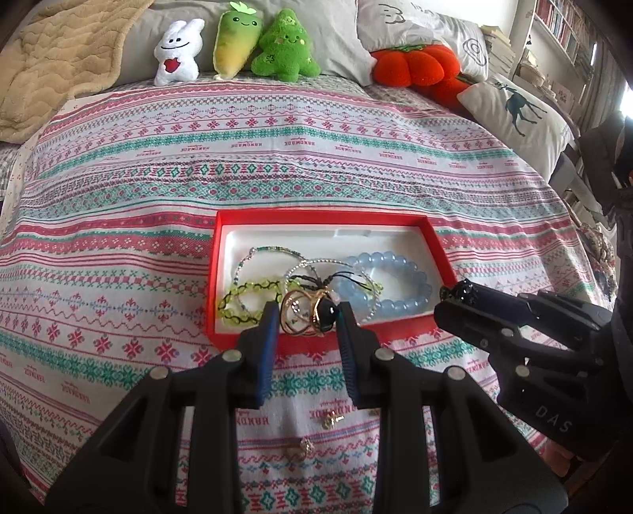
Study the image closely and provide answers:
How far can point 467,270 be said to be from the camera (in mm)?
228

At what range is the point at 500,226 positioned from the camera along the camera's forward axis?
0.975 feet

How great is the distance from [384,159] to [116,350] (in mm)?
383

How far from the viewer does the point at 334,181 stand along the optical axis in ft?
0.869

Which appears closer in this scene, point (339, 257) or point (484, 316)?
point (484, 316)

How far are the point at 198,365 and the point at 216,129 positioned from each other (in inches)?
11.60

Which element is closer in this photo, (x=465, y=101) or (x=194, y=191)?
(x=194, y=191)

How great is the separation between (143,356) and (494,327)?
0.213m

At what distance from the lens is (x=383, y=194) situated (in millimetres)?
273

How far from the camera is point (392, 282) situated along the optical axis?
0.174 meters

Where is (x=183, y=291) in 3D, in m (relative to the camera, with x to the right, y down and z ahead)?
(-0.096, 0.033, 0.173)

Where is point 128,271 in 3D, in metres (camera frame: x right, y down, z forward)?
(-0.146, 0.018, 0.162)

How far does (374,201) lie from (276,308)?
0.187 meters

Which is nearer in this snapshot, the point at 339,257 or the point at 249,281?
the point at 249,281

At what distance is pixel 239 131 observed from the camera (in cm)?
30.0

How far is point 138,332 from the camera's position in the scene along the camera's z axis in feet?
0.462

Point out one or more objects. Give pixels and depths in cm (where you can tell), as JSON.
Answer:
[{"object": "pale blue bead bracelet", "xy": [400, 285]}, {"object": "bedspread", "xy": [118, 253], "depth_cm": 16.8}, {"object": "shallow open box", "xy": [437, 253], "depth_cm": 18.3}, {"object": "dark stone", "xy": [327, 314], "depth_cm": 11.2}, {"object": "yellow-green beaded bracelet", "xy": [242, 301]}]

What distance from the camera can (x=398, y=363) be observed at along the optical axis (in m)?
0.069
